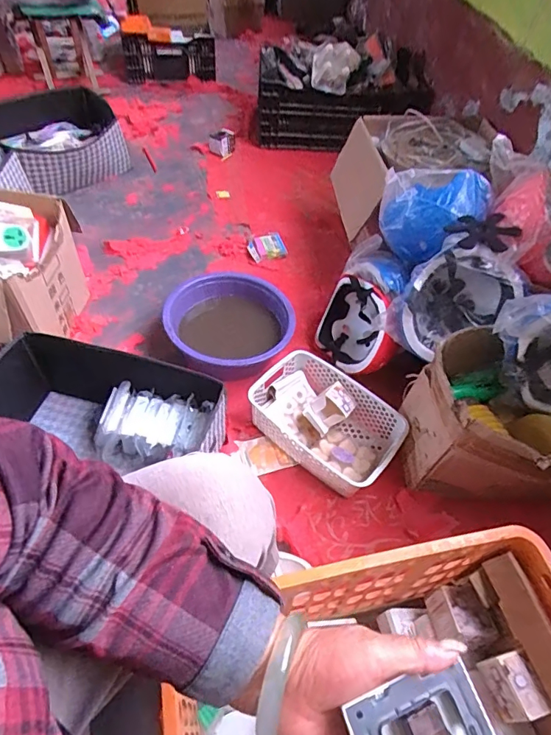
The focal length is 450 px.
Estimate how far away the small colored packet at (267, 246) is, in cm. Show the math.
Endpoints: (247, 253), (284, 243)
Real size ≈ 11.2 cm
Size in the image = √((284 − 247)² + (253 − 243)²) = 38 px
Distance = focal length × real size ÷ size in the image = 450 × 11.2 ÷ 38 = 132.6 cm
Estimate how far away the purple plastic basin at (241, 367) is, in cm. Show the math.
Endpoints: (161, 324), (295, 324)
Real size ≈ 31.6 cm
Size in the image = 295 − 161 = 134 px
Distance = focal length × real size ÷ size in the image = 450 × 31.6 ÷ 134 = 106.1 cm
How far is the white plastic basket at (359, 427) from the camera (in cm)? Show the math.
Endpoints: (262, 375), (387, 466)
Real size ≈ 32.1 cm
Size in the image = √((387 − 262)² + (466 − 375)²) = 155 px
Distance = focal length × real size ÷ size in the image = 450 × 32.1 ÷ 155 = 93.2 cm
